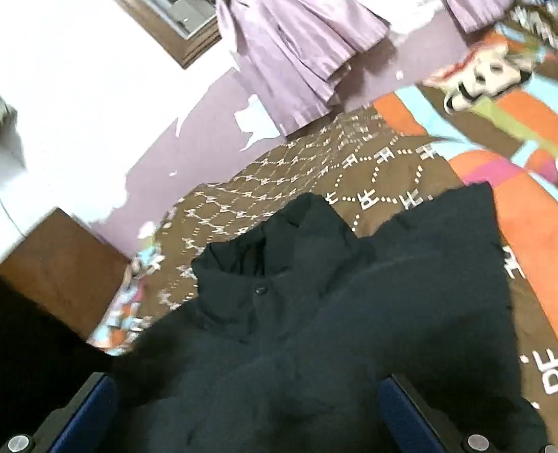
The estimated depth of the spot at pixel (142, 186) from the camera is 1.211 m.
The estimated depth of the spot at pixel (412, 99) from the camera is 0.682 m.
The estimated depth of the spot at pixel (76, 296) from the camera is 1.040 m.
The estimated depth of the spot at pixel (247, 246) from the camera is 0.413 m.
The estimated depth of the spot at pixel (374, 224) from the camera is 0.369 m.
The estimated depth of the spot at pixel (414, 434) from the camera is 0.075 m.
